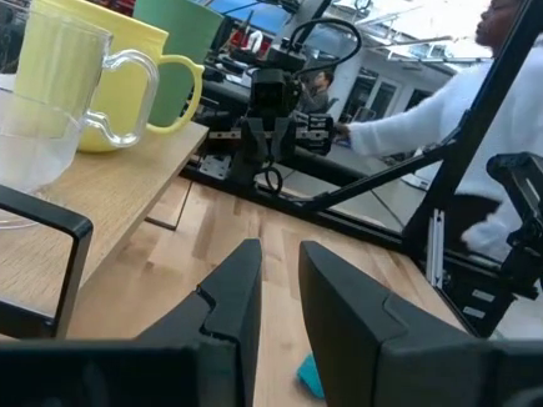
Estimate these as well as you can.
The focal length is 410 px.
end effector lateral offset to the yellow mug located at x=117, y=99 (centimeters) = left 9.4
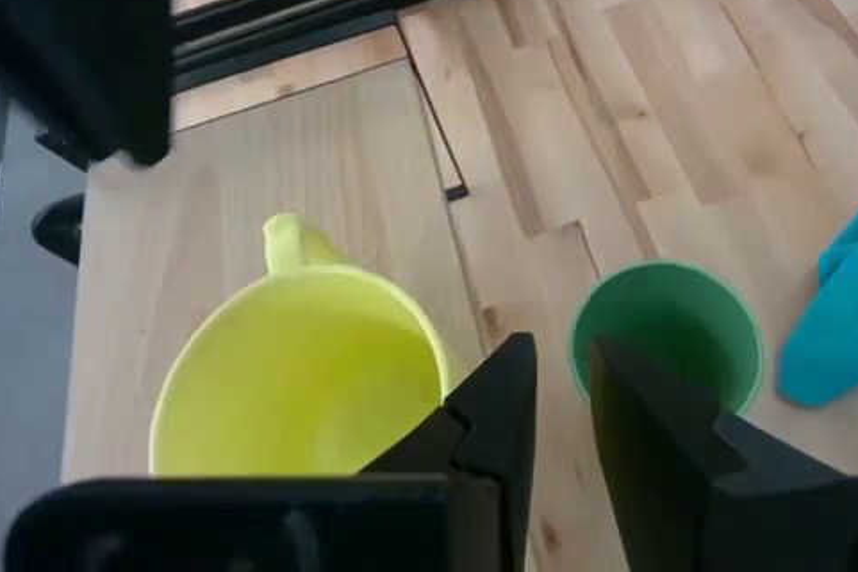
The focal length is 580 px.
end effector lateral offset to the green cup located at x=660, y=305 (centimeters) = right 7.2
